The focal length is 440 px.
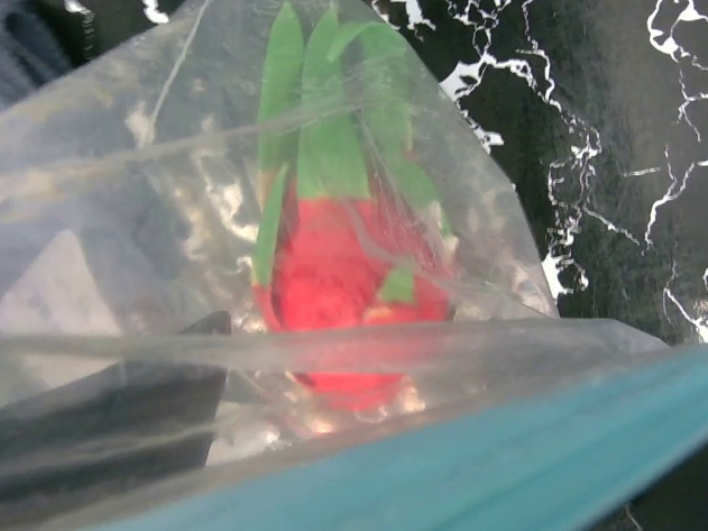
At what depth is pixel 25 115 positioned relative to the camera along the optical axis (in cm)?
23.8

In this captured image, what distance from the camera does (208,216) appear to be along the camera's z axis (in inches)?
10.21

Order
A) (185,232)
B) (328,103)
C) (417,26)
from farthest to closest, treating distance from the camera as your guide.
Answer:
(185,232), (328,103), (417,26)

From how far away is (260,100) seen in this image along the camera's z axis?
0.226 metres

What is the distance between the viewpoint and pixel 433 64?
0.205 m

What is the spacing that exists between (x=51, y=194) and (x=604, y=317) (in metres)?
0.330

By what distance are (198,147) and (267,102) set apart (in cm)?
4.9

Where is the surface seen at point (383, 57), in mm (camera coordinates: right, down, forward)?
(14, -98, 207)

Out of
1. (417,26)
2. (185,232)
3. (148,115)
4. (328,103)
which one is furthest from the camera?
(185,232)

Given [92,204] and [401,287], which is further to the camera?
[92,204]

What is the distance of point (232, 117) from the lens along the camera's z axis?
233 millimetres

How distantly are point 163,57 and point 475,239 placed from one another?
189 millimetres

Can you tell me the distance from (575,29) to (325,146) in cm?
12.3

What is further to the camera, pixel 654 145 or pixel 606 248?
pixel 606 248

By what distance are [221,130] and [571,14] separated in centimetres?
17.5

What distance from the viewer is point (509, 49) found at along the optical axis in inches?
7.72

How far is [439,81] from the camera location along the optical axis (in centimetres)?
20.7

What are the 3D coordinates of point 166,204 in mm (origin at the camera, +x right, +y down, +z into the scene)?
(-111, -36, 260)

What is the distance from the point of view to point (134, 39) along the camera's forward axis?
22.4 centimetres

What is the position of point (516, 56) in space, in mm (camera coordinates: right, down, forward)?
(73, -94, 197)

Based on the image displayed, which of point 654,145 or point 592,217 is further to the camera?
point 592,217

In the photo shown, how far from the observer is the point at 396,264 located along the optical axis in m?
0.233

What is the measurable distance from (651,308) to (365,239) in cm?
16.5
